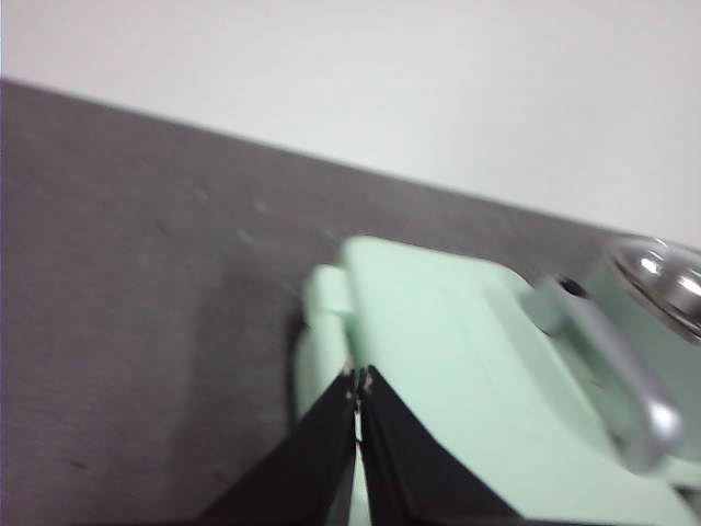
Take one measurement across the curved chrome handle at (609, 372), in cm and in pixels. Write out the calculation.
Actual size ≈ 12.7 cm
Edge pixels: (548, 278), (664, 455)
Size in the image = √((664 − 548)² + (455 − 278)²) = 212 px
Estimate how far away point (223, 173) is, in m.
0.59
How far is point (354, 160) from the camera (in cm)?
74.5
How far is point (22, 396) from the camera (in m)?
0.28
